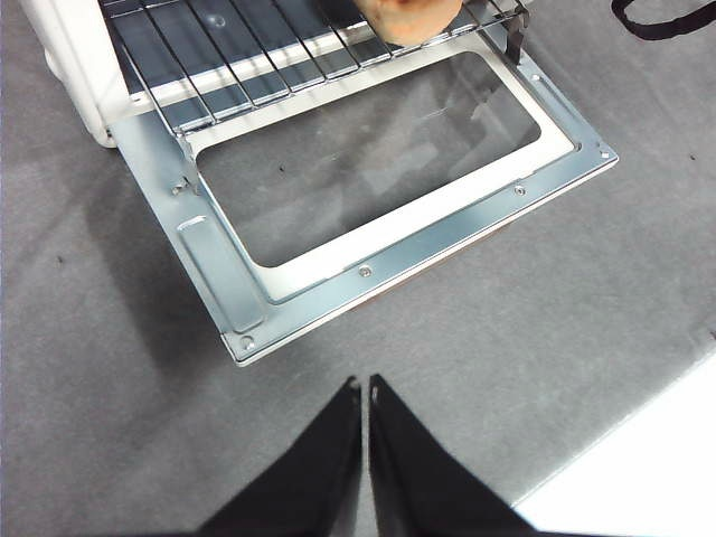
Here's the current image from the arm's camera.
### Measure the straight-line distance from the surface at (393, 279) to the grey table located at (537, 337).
Looks like 11.6 centimetres.

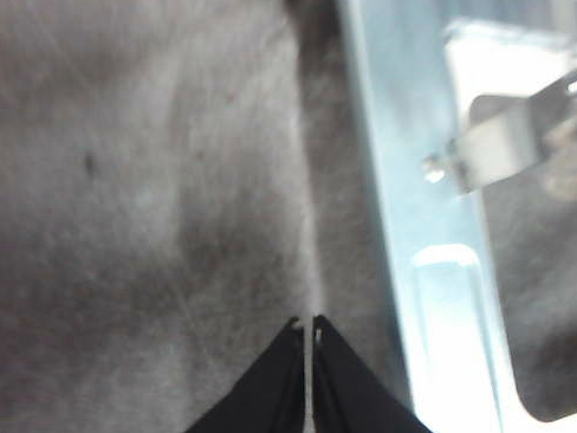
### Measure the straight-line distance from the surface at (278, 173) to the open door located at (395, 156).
Looks like 4.4 centimetres.

